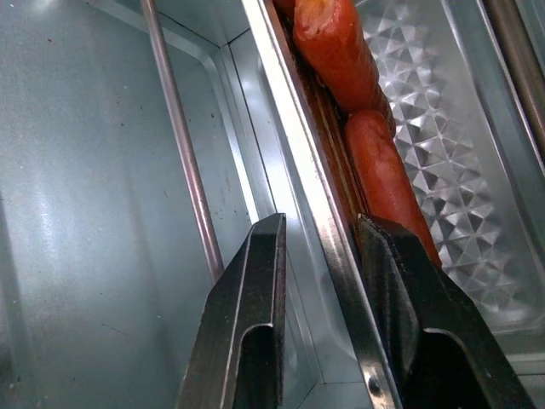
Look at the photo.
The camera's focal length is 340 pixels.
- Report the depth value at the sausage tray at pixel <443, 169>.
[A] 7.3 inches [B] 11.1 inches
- [A] 7.3 inches
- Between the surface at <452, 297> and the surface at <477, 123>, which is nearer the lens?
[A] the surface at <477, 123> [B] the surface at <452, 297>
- [B] the surface at <452, 297>
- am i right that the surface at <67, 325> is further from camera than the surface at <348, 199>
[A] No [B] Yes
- [B] Yes
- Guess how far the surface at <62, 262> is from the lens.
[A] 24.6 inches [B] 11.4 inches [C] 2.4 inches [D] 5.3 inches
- [D] 5.3 inches
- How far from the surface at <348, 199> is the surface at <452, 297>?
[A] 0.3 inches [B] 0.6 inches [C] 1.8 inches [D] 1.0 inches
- [C] 1.8 inches
